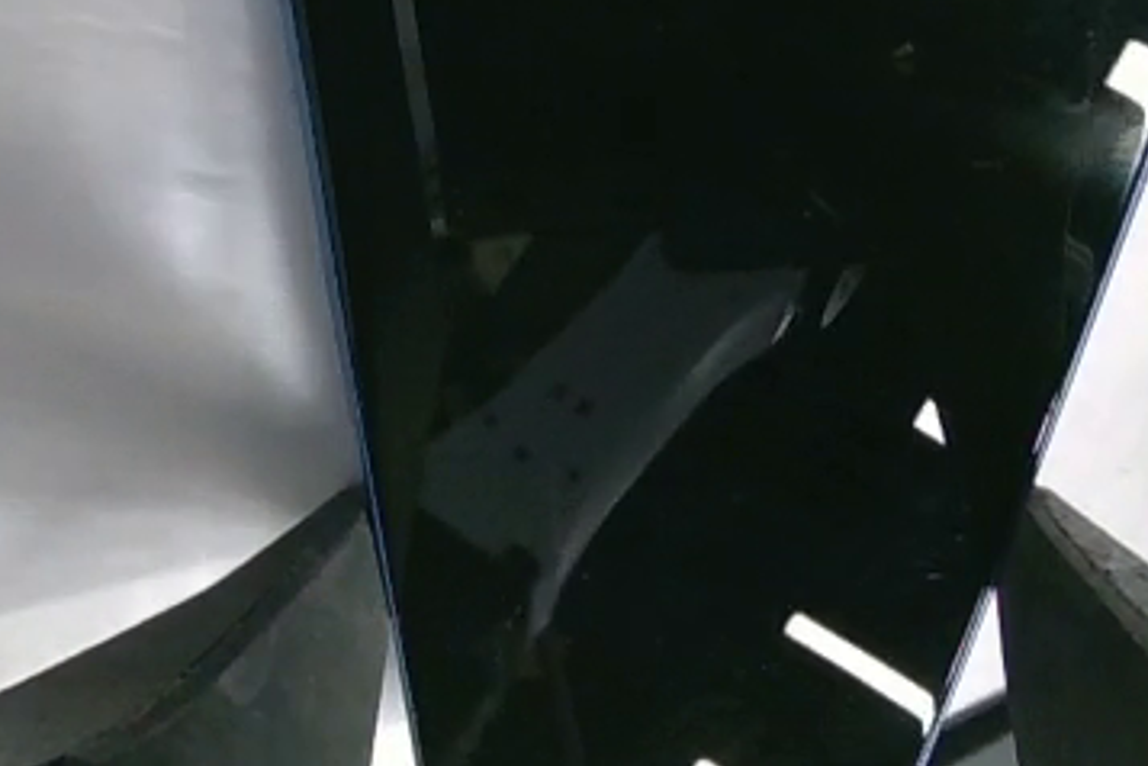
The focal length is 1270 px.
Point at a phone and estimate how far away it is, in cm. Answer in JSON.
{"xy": [741, 88], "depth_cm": 10.2}
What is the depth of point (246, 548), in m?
0.143
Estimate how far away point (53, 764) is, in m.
0.071
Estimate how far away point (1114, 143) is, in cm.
10.7
